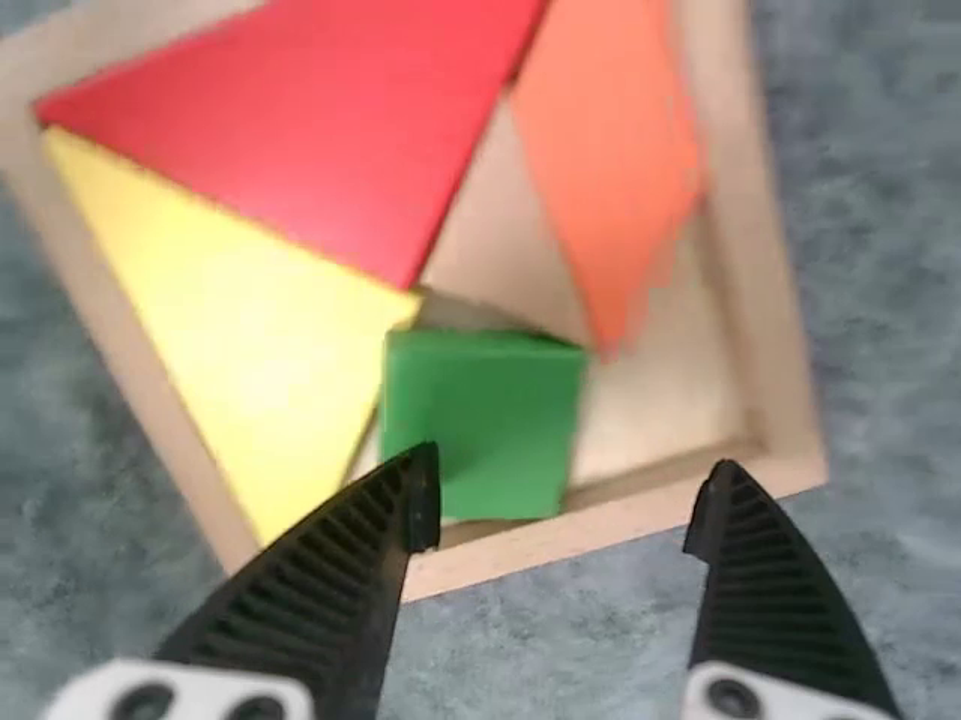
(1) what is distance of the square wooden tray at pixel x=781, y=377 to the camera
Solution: 12.5 cm
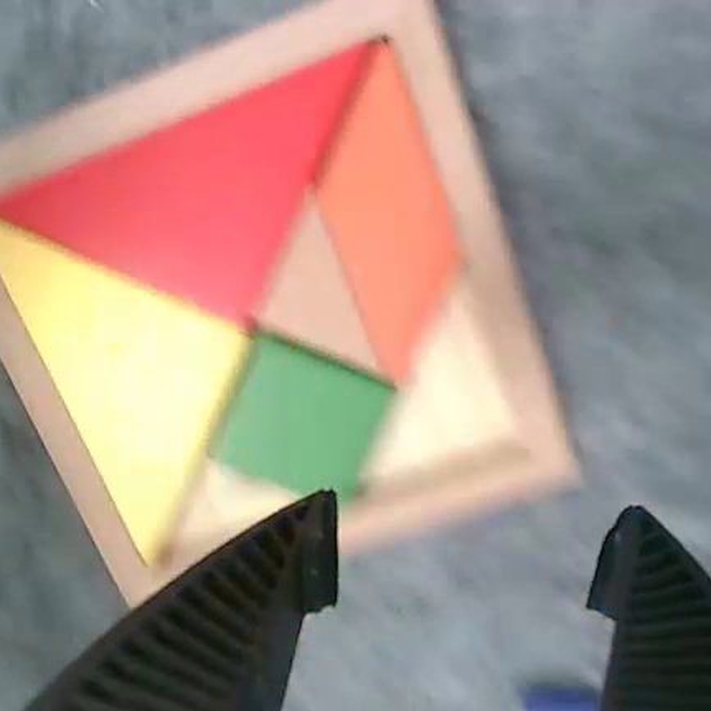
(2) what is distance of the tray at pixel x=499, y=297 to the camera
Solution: 16.9 cm
